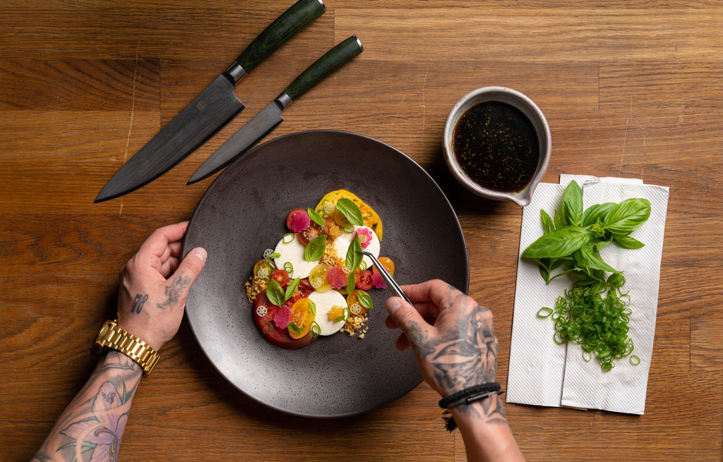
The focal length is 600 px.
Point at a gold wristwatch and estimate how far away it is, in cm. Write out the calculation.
Position in the image: (124, 345)
Edges: (97, 333), (157, 361)
Size in pixels = √((157 - 97)² + (361 - 333)²) = 66 px
True size ≈ 6.5 cm
Depth = focal length × true size / size in pixels = 600 × 6.5 / 66 = 59.1 cm
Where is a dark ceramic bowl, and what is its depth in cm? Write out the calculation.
Position in the image: (262, 226)
Edges: (275, 408), (357, 135)
Size in pixels = √((357 - 275)² + (408 - 135)²) = 285 px
True size ≈ 30.5 cm
Depth = focal length × true size / size in pixels = 600 × 30.5 / 285 = 64.2 cm
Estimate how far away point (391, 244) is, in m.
0.65
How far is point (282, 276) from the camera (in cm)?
63.3
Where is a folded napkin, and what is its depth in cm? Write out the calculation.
Position in the image: (567, 361)
Edges: (563, 404), (616, 179)
Size in pixels = √((616 - 563)² + (404 - 179)²) = 231 px
True size ≈ 25.5 cm
Depth = focal length × true size / size in pixels = 600 × 25.5 / 231 = 66.2 cm
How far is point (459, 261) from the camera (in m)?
0.63
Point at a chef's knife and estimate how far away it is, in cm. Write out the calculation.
Position in the image: (277, 108)
Edges: (188, 183), (357, 38)
Size in pixels = √((357 - 188)² + (183 - 38)²) = 223 px
True size ≈ 23.7 cm
Depth = focal length × true size / size in pixels = 600 × 23.7 / 223 = 63.8 cm
